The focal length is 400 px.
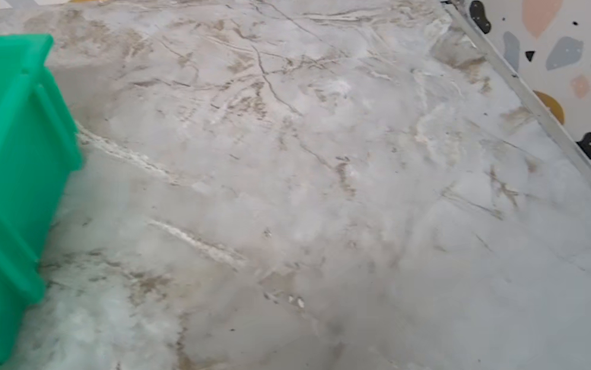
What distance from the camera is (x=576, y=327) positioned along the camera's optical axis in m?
0.225

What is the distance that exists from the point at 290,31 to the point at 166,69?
12.5cm

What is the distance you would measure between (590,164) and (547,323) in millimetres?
203

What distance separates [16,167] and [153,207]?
0.266 feet

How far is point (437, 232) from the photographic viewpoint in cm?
25.6

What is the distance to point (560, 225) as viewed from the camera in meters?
0.264

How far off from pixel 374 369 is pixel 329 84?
214mm

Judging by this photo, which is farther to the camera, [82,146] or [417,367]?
[82,146]

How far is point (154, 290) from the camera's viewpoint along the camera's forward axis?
223mm

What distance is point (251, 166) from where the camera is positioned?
28.1 cm

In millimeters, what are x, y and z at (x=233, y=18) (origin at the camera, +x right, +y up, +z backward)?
(-64, 157, -394)

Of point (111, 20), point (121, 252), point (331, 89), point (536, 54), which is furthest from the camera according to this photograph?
point (536, 54)

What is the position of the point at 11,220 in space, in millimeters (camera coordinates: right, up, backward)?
(-143, -16, -191)

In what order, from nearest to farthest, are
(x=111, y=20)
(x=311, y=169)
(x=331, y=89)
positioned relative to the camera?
(x=311, y=169) < (x=331, y=89) < (x=111, y=20)

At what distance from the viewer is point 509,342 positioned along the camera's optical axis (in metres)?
0.218

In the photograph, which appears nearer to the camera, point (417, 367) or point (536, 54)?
point (417, 367)

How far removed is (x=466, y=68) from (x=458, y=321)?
223mm

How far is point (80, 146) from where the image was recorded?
0.284 m

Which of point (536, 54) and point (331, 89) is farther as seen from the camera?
point (536, 54)

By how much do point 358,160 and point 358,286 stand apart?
0.091 meters

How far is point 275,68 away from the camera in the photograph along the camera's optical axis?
0.349 metres

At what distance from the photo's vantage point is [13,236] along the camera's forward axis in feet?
0.589

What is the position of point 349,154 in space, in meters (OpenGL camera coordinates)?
(0.038, 0.021, -0.291)
